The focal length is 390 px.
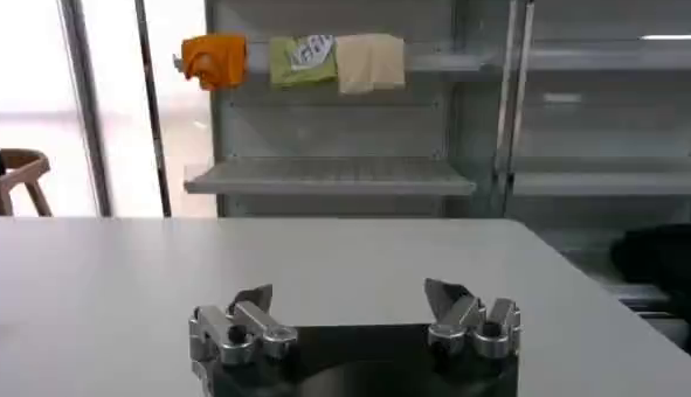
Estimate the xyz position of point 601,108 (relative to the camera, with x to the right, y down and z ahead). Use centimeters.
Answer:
(98.4, -34.7, 149.4)

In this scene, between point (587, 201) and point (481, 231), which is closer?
point (481, 231)

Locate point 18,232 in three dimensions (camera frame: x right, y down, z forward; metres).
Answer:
(-0.523, 0.055, 0.606)

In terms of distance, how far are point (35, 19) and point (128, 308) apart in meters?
1.99

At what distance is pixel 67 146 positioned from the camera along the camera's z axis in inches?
73.50

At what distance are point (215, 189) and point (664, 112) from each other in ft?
5.52

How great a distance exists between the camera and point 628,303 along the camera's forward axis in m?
1.22

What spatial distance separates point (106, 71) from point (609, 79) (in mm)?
2107

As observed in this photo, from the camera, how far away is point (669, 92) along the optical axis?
57.94 inches

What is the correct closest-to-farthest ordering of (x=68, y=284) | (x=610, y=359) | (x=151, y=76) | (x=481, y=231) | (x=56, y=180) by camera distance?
(x=610, y=359) < (x=68, y=284) < (x=481, y=231) < (x=151, y=76) < (x=56, y=180)

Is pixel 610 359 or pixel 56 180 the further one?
pixel 56 180

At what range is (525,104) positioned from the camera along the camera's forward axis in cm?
148.6

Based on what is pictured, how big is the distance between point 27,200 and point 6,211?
2.548 ft

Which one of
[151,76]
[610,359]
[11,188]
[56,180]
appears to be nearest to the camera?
[610,359]

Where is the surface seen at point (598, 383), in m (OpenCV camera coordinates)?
(0.191, 0.140, 0.287)

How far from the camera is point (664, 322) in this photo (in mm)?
1156

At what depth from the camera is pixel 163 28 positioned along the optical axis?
1675 millimetres

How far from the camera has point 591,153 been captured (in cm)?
153.8

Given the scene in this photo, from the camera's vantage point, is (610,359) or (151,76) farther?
(151,76)

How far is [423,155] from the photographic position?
5.082 feet

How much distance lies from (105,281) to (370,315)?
0.32 m

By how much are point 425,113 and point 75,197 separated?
1759 millimetres

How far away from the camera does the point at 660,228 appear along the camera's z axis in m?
1.36
